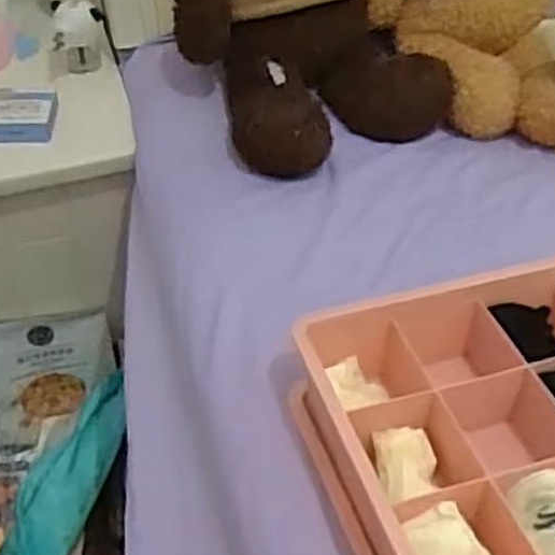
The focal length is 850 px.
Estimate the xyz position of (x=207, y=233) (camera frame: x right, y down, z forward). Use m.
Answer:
(-0.067, -0.042, 0.791)

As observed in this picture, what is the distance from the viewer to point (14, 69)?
40.78 inches

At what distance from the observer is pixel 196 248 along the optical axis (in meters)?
0.786

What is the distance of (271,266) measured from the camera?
2.512 ft

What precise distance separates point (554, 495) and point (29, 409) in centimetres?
74.8

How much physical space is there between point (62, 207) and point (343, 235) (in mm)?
355

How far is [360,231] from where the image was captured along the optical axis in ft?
2.572

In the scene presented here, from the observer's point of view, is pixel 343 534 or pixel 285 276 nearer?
pixel 343 534

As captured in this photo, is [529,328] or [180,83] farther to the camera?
[180,83]

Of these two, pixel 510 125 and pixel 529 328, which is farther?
pixel 510 125

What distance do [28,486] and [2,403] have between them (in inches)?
6.69

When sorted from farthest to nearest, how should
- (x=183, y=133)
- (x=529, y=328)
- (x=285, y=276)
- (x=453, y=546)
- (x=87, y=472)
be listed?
(x=87, y=472) > (x=183, y=133) > (x=285, y=276) > (x=529, y=328) > (x=453, y=546)

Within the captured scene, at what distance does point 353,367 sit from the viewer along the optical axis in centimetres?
63.4

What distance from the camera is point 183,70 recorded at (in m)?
0.904

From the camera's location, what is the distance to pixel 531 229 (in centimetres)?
79.8

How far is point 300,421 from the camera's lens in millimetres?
617

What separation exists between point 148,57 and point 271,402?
1.747ft

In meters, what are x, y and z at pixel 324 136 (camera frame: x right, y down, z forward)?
(0.044, -0.134, 0.792)

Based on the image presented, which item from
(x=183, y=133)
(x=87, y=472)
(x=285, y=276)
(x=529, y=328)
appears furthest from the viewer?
(x=87, y=472)

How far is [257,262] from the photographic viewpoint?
76.7 centimetres

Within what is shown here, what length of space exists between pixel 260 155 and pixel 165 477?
1.011 ft

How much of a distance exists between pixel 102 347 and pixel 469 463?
63.2 centimetres

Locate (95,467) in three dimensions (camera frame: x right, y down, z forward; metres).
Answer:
(-0.209, 0.215, 0.984)
